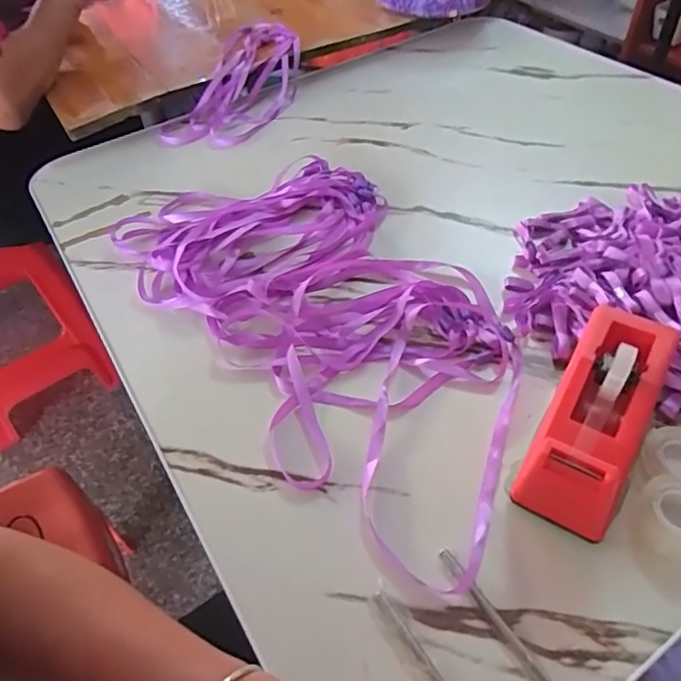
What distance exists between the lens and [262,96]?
0.846m

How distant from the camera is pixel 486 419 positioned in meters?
0.448

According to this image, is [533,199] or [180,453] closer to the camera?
[180,453]

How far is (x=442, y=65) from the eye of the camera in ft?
2.925

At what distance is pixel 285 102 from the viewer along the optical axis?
0.840 metres

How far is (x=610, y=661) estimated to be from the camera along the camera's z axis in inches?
13.20

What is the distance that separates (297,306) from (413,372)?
0.403 feet

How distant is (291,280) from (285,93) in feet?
1.410

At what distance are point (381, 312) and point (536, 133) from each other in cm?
38.2

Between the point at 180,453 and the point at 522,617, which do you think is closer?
the point at 522,617

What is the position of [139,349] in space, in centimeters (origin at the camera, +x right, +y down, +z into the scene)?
(-18.3, 0.8, 52.1)

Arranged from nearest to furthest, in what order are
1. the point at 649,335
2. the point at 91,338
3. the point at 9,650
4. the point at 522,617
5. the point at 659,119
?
the point at 9,650 < the point at 522,617 < the point at 649,335 < the point at 659,119 < the point at 91,338

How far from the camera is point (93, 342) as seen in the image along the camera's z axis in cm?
133.2

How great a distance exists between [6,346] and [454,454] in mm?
1567

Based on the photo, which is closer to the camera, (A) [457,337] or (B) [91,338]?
(A) [457,337]

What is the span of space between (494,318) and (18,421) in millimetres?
1306

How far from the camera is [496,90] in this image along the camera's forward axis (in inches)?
31.95

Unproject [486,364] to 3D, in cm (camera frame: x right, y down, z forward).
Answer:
(12.2, 1.9, 48.0)

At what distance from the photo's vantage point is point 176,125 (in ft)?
2.691

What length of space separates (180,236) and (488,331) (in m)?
0.323

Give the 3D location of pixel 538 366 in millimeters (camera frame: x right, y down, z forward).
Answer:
(164, 21, 477)

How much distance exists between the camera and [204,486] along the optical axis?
16.81 inches

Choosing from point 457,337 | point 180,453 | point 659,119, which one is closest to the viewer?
point 180,453
